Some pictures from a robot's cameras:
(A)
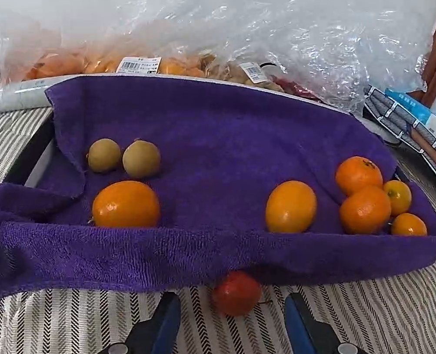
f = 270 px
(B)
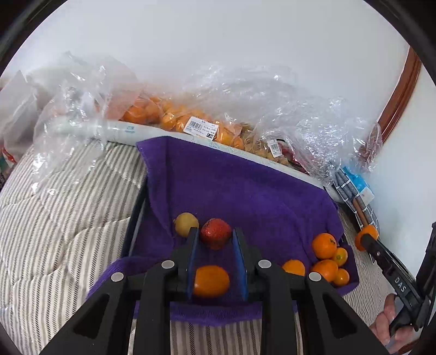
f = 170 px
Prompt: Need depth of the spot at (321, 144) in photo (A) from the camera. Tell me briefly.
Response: That's 27.8 cm.

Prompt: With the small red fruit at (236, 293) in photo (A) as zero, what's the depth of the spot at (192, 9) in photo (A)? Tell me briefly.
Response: About 23.5 cm.

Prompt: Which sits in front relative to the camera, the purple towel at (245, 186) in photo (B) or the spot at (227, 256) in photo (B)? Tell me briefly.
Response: The spot at (227, 256) in photo (B) is closer.

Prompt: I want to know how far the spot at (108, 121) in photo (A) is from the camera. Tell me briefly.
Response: I'd estimate 23.2 cm.

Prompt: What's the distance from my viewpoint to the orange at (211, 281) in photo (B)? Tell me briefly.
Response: Maybe 12.3 cm.

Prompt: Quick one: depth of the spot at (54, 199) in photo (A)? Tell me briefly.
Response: I'd estimate 14.0 cm.

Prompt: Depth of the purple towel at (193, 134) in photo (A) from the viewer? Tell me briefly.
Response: Looks like 24.3 cm.

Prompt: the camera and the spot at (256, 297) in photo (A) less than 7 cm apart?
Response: no

